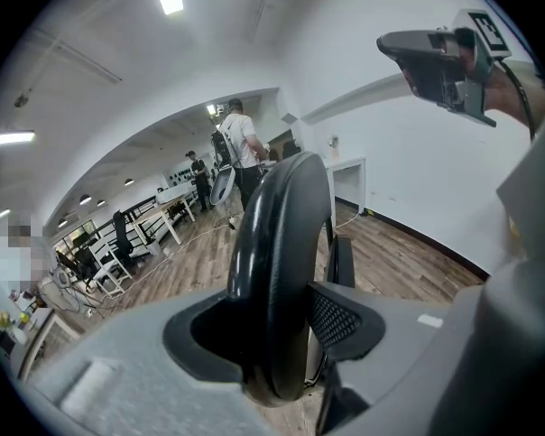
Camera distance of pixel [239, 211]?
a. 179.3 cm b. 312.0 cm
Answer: b.
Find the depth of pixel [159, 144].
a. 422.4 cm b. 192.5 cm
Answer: a.
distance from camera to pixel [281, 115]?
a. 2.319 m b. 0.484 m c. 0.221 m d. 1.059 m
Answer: a.
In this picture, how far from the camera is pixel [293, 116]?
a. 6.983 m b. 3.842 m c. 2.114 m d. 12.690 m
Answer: c.
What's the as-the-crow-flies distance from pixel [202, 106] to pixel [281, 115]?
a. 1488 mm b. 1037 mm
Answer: a.
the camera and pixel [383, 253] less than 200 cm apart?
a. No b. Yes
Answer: b.
